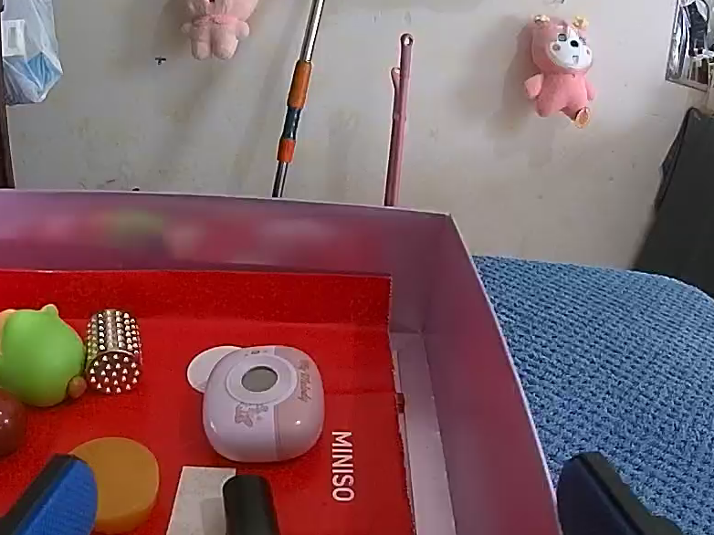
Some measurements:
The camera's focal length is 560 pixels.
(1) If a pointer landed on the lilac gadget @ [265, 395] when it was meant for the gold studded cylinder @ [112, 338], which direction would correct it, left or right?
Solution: Left.
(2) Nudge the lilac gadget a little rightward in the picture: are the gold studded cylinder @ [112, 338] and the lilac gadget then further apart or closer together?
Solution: Further apart.
